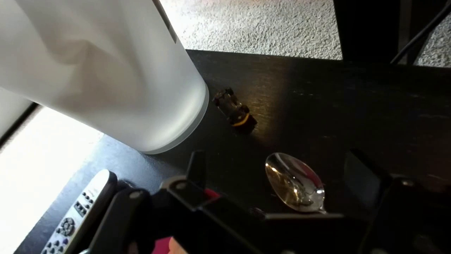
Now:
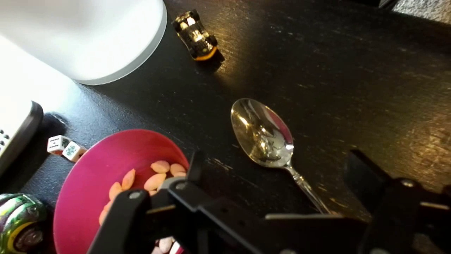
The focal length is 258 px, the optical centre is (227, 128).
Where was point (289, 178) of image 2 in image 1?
hidden
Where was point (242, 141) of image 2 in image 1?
[277, 190]
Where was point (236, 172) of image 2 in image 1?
hidden
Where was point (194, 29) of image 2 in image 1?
[230, 102]
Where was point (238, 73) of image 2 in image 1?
[270, 132]
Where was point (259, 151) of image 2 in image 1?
[292, 196]
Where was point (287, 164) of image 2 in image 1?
[321, 208]
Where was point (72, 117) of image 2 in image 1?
[138, 181]
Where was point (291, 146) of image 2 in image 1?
[322, 191]
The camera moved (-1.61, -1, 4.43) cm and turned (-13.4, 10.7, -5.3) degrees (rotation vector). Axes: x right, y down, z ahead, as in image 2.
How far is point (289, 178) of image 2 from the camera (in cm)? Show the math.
In image 1: hidden, so can't triangulate
Depth ≈ 22.0 cm
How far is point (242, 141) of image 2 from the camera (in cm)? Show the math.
In image 1: (277, 190)
Lens distortion: small
Without the rotation = (277, 190) rotated by (13.4, -10.7, 5.3) degrees = (224, 130)
Parallax in x = 224 - 242 = -18 px
Pixels from centre = 224 - 227 = -3 px
Depth = (focal length * move right - pixels from centre * move ahead) / parallax = (258 * (-1.61) - (-3) * 4.43) / (-18) = (-415.38 - (-13.29)) / (-18) = -402.09 / (-18) = 22.3 cm
